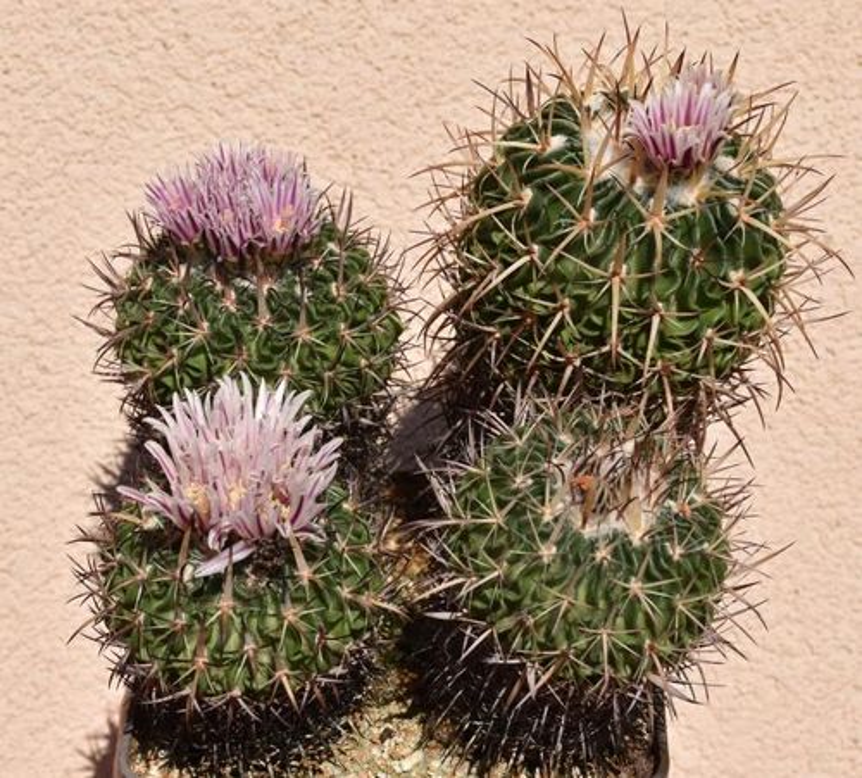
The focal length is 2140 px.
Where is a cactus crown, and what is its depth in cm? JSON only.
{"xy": [624, 237], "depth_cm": 40.5}
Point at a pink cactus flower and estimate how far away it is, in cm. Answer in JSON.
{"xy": [238, 468], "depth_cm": 40.1}
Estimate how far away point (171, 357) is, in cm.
43.4
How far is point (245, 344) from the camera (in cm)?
43.3
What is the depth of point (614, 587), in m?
0.394
